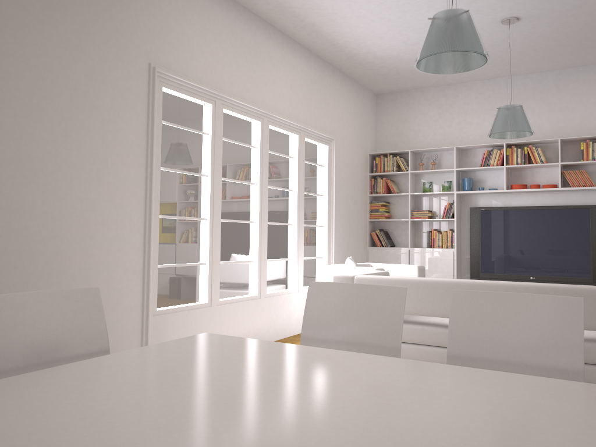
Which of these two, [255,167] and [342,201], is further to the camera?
[342,201]

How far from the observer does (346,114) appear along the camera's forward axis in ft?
24.3

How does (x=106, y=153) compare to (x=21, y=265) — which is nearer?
(x=21, y=265)

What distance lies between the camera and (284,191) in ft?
19.7

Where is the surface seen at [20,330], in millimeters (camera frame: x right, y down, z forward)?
(-940, 400, 1748)

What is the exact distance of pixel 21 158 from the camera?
322cm

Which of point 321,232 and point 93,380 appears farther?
point 321,232

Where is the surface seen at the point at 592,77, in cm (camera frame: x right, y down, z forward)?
(394, -181, 689)

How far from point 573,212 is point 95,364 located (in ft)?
22.0

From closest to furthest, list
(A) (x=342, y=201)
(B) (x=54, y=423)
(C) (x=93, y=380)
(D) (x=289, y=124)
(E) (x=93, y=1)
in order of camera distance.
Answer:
(B) (x=54, y=423)
(C) (x=93, y=380)
(E) (x=93, y=1)
(D) (x=289, y=124)
(A) (x=342, y=201)

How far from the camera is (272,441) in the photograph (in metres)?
1.03

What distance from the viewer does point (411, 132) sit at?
8118 millimetres

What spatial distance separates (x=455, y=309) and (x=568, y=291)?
155cm

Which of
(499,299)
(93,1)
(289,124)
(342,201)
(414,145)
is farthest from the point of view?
(414,145)

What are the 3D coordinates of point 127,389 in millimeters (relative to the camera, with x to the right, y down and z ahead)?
(-450, 468, 1364)

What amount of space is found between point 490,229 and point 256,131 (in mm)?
3781

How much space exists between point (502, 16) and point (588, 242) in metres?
3.18

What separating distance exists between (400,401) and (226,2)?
4.61 meters

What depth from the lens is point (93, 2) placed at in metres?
3.70

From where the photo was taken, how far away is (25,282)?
3.23 m

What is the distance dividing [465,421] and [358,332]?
1103 millimetres

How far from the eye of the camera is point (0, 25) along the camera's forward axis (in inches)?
123

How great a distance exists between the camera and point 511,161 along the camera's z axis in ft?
23.2
